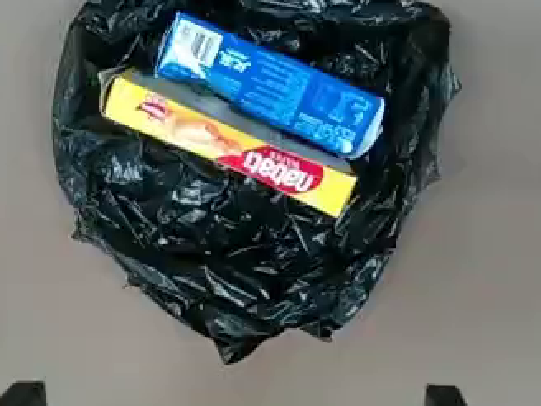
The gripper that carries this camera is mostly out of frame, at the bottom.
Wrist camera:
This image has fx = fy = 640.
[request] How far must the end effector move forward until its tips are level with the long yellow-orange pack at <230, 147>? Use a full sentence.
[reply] For the fingertips to be even with the long yellow-orange pack at <230, 147>, the arm must advance 0.332 metres.
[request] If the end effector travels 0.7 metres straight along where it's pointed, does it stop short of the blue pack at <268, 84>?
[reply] No
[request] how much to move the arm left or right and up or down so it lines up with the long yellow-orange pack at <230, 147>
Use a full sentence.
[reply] Aligning the claw with the long yellow-orange pack at <230, 147> in the gripper's own frame takes 0.030 metres left and 0.039 metres up.
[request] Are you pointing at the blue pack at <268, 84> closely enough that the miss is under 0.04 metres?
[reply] No
